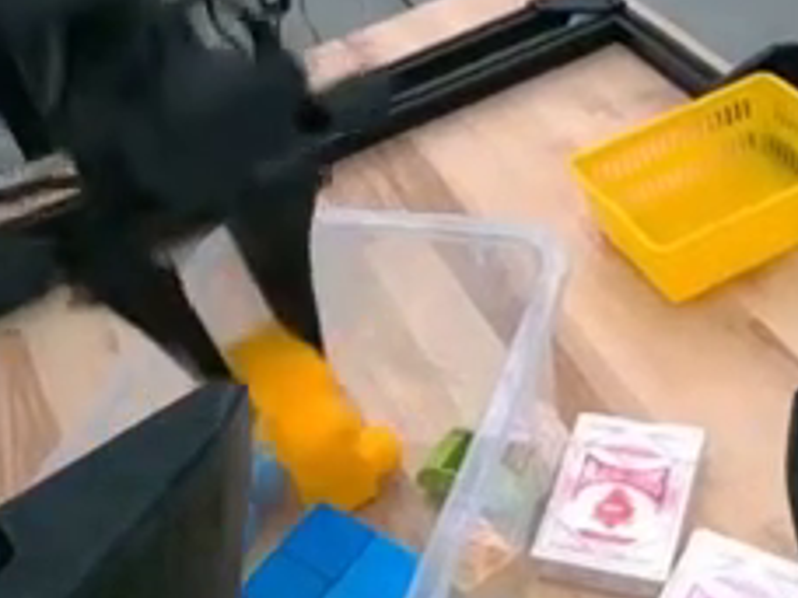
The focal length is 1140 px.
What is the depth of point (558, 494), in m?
0.569
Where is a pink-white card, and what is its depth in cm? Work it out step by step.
Location: (607, 543)
Opposite edges: (554, 482), (682, 516)
Size in pixels = sqrt((682 - 554)^2 + (516 - 482)^2) = 132 px
Actual size ≈ 6.5 cm
Depth = focal length * actual size / size in pixels = 1140 * 6.5 / 132 = 56.1 cm
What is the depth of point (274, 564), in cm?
55.4
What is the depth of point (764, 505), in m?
0.561
